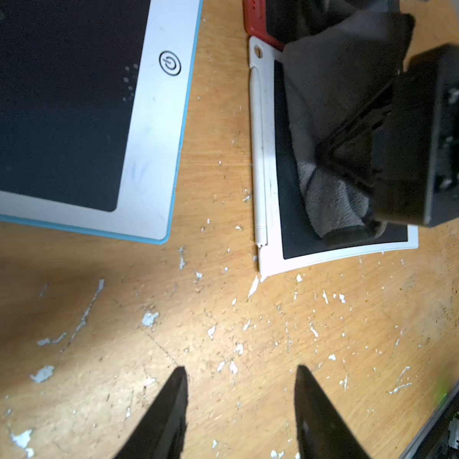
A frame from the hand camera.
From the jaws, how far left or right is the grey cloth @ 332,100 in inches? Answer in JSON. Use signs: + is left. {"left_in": -2.6}
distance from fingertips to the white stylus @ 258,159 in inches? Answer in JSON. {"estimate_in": 5.3}
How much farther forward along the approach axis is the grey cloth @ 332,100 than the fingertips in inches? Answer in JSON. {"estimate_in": 5.2}
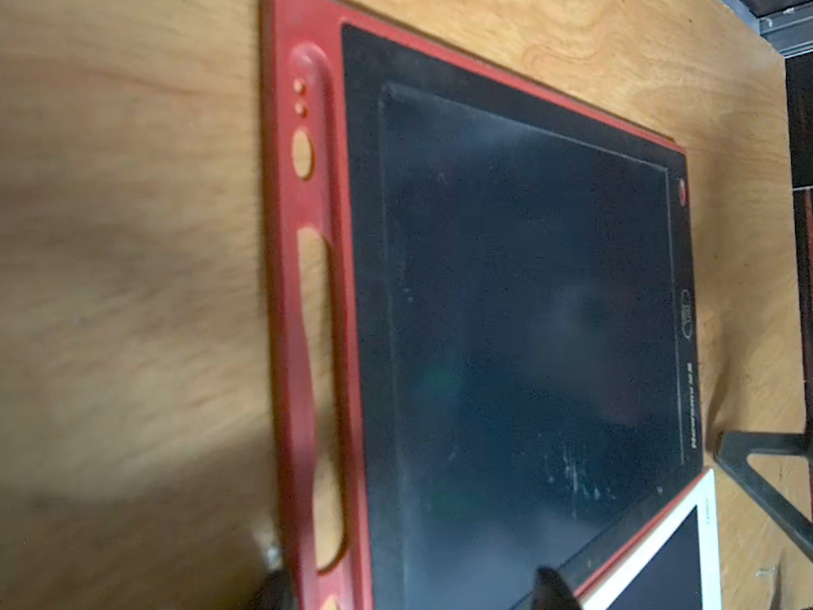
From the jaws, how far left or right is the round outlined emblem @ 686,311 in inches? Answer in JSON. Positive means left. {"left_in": -5.2}
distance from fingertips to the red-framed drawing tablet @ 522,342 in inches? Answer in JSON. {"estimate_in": 2.8}
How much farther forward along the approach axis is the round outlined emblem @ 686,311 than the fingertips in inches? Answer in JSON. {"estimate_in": 6.2}
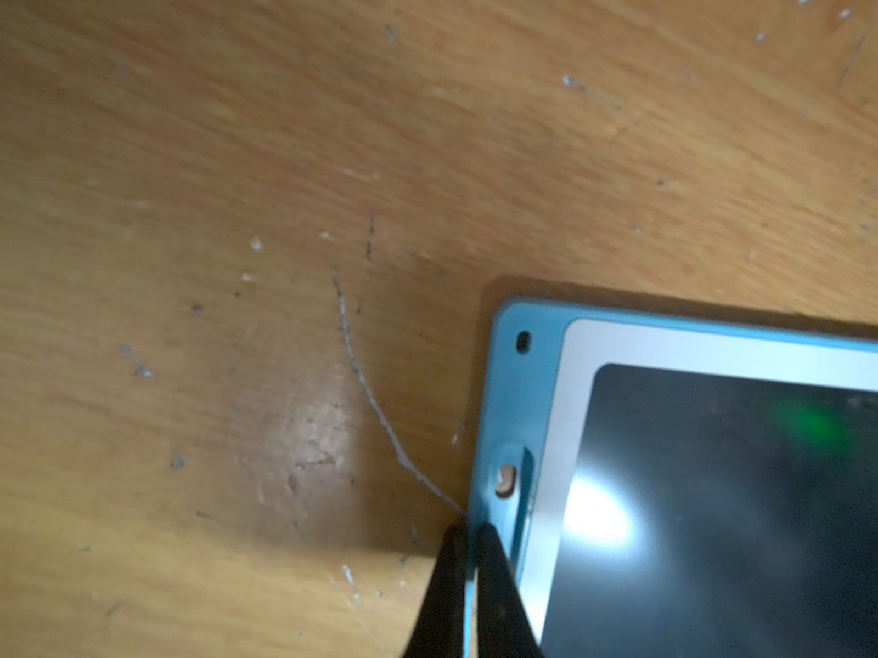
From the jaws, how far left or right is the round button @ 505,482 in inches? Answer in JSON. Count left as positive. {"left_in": -0.4}
